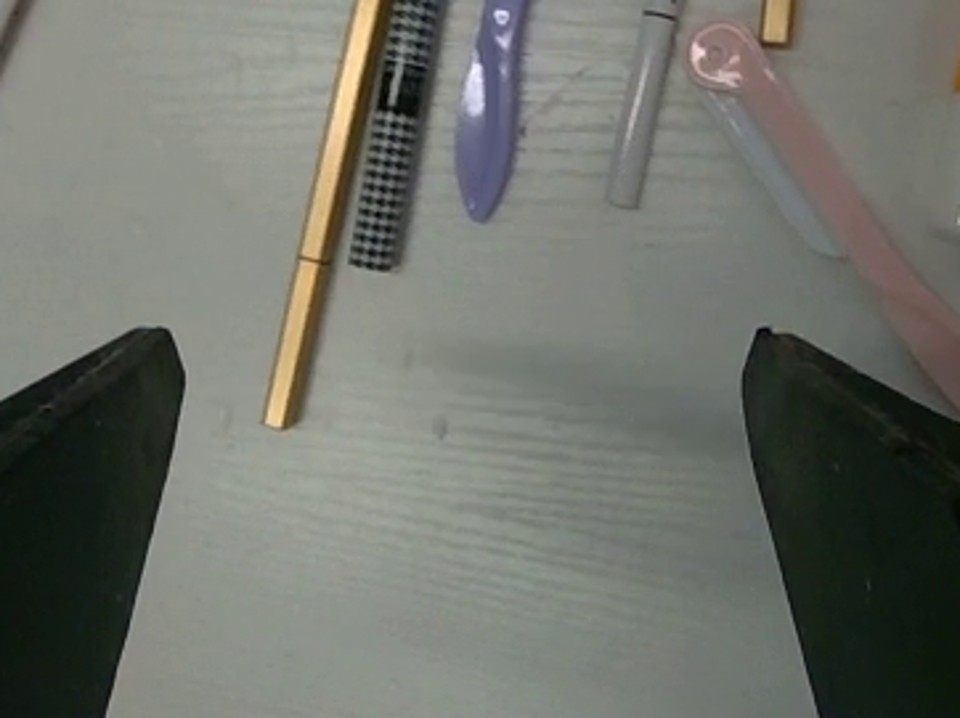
(1) Turn the image a quarter turn counterclockwise. Which of the lilac spatula at 505,27 or the pink spatula at 849,226 would then be further left?
(1) the lilac spatula (2) the pink spatula
Solution: 1
(2) Which side of the lilac spatula at 505,27, right or left as the camera sees it, would you poke so that it slides farther from the pink spatula at 849,226?
(1) right (2) left
Solution: 1
(3) If the lilac spatula at 505,27 were nudged slightly to the right from the camera's view, would the lilac spatula at 505,27 and the pink spatula at 849,226 end up closer together or further apart?
(1) further apart (2) closer together
Solution: 2
